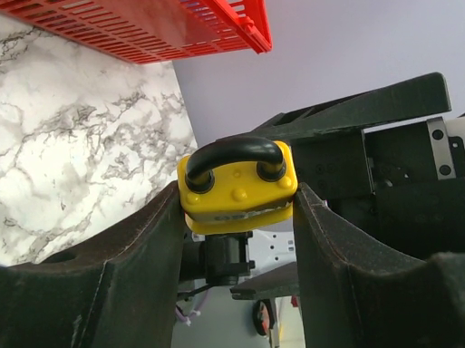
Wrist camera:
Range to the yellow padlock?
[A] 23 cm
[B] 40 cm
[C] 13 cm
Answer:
C
